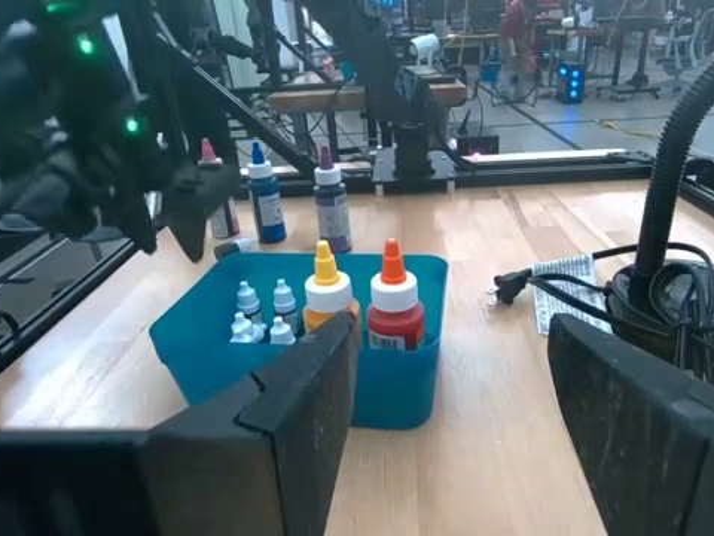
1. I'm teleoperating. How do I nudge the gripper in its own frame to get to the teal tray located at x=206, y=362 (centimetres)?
In the gripper's frame, the offset from the fingertips to the teal tray located at x=206, y=362 is 13 centimetres left, 10 centimetres down and 15 centimetres forward.
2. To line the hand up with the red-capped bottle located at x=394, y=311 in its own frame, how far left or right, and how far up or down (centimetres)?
The gripper should go 2 centimetres left and 6 centimetres down.
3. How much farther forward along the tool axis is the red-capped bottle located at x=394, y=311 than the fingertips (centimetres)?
About 15 centimetres.
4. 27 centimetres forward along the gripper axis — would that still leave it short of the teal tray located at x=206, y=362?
no
